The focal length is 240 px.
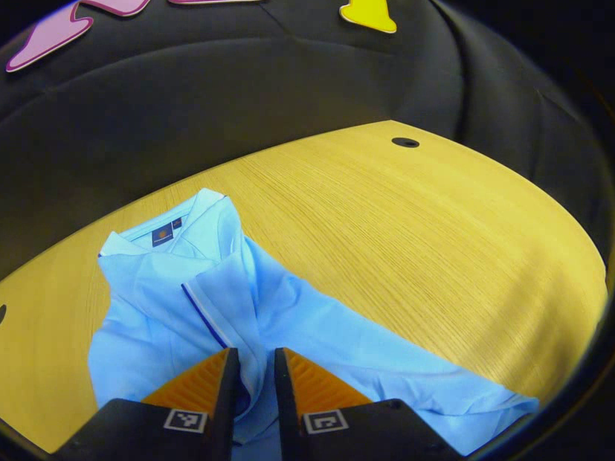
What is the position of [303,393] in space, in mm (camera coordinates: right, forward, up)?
(3, 84, -82)

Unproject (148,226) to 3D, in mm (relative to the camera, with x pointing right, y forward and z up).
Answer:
(-195, 248, 9)

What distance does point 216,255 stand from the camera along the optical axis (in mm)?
198

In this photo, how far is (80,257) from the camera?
0.21 meters

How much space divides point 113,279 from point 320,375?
0.20m

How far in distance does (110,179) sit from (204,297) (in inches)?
10.57

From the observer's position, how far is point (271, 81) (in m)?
0.28

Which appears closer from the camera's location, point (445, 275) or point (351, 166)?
point (445, 275)

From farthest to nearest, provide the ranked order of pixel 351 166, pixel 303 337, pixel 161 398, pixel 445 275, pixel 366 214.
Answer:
pixel 351 166 > pixel 366 214 > pixel 445 275 > pixel 303 337 > pixel 161 398

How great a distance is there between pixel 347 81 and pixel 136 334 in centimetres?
49.0

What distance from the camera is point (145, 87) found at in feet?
0.61

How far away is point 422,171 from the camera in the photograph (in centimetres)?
30.0

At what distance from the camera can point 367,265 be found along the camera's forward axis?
186 millimetres

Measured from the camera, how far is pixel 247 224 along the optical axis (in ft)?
0.77

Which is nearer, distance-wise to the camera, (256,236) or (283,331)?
(283,331)

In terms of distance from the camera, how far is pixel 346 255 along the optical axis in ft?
0.64

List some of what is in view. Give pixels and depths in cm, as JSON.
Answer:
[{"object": "light blue shirt", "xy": [200, 293], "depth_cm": 15.7}]

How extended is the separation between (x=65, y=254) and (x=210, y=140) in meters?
0.30
